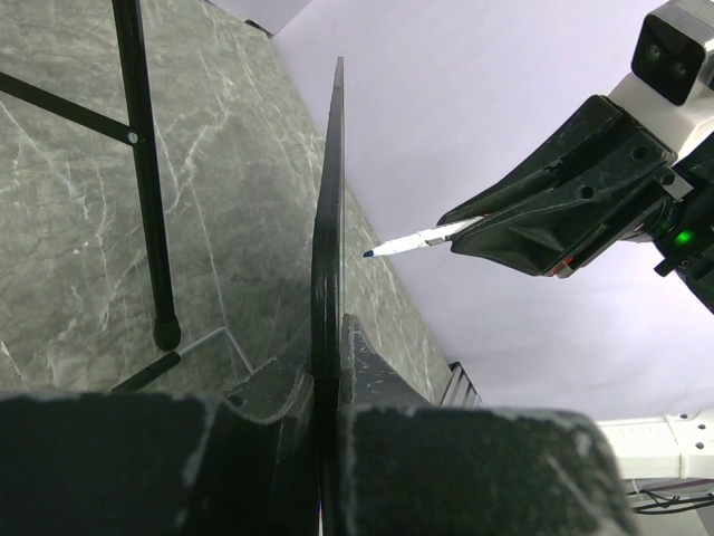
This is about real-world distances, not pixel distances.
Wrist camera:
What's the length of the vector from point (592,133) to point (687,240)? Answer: About 13.8 centimeters.
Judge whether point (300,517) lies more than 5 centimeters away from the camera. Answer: Yes.
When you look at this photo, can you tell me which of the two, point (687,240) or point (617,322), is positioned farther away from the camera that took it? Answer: Point (617,322).
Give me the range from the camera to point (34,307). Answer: About 27.2 centimeters.
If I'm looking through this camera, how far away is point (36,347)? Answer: About 26.3 centimeters.
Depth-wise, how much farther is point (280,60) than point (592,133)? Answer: About 52.9 centimeters.
